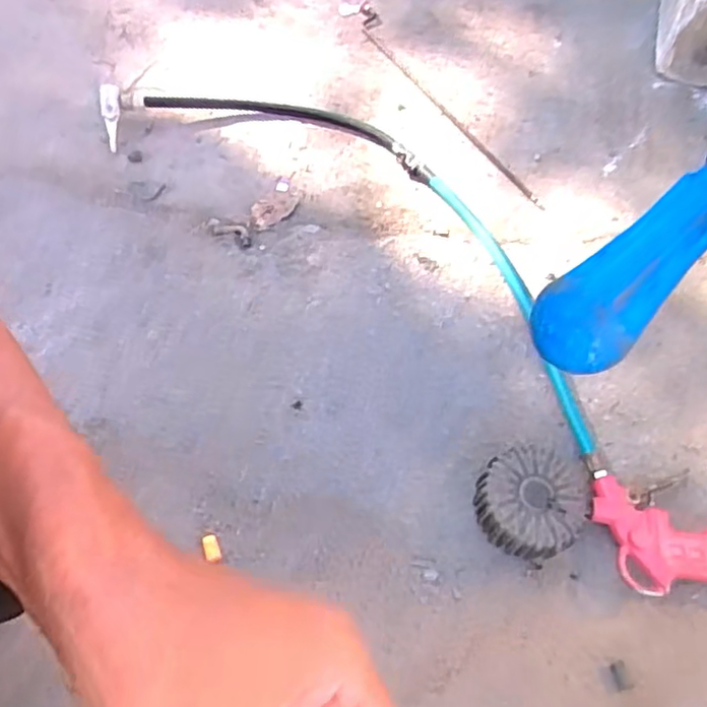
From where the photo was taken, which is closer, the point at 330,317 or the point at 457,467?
the point at 457,467

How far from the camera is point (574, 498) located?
0.44 meters

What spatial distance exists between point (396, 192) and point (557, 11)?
32.1cm

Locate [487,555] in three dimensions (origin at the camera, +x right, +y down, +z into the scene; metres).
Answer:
(0.091, 0.138, 0.460)

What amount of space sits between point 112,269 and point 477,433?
33.4 cm

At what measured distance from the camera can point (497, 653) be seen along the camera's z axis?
0.43 metres

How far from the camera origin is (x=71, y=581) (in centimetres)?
21.0

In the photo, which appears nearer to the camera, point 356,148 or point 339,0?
point 356,148

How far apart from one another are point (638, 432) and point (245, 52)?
1.724 feet

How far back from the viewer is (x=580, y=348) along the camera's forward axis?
17.1cm

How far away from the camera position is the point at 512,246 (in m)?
0.58

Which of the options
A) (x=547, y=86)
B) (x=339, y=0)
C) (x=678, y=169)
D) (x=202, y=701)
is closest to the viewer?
(x=202, y=701)

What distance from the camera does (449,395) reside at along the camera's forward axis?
1.675ft

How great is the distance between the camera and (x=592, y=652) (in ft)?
1.41

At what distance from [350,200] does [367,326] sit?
0.14 m

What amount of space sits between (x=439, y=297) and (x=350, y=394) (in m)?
0.11

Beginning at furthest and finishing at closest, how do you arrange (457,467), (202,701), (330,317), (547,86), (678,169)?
(547,86)
(678,169)
(330,317)
(457,467)
(202,701)

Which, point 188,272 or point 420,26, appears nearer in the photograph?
point 188,272

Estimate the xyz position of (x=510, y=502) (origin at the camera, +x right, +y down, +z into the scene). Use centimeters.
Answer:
(10.2, 9.6, 43.6)

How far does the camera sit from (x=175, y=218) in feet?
1.99

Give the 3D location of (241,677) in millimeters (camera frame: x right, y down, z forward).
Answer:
(-35, 99, 207)

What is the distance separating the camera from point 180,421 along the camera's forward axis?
508mm

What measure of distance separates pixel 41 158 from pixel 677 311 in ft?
1.96
